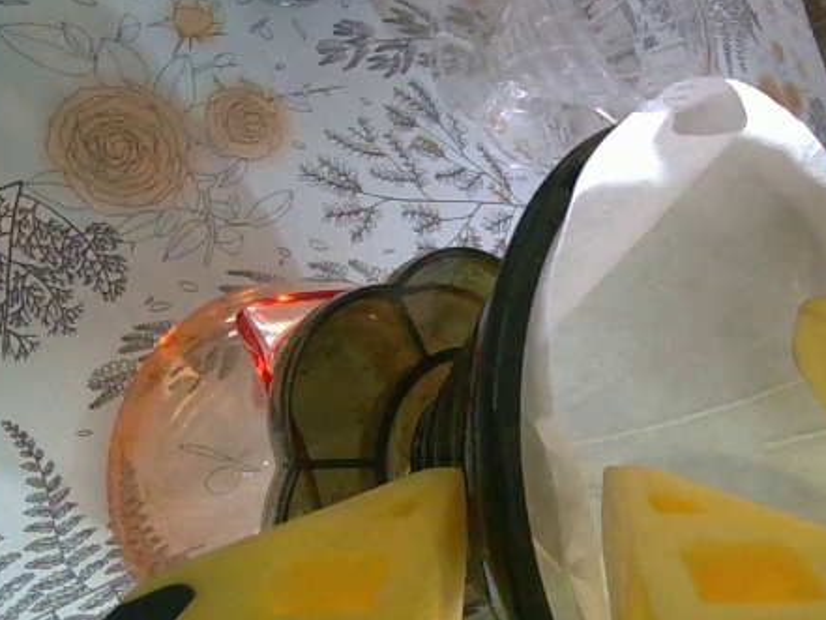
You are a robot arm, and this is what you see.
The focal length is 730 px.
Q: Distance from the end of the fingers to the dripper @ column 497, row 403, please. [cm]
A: roughly 1.6 centimeters
